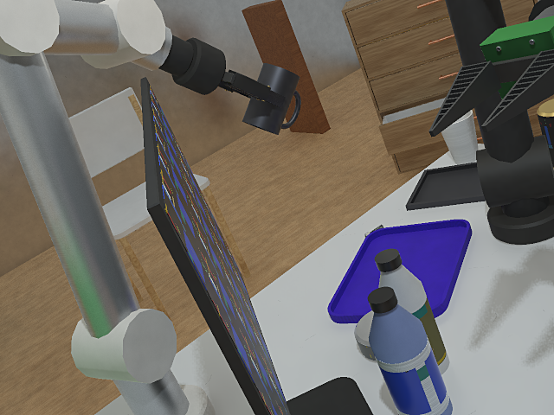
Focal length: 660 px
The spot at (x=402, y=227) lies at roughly 116.2 centimetres from the camera.
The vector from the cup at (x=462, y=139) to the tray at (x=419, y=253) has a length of 31.6 centimetres.
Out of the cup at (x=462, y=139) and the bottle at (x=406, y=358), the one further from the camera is the cup.
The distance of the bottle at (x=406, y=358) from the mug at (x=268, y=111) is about 56.5 centimetres.
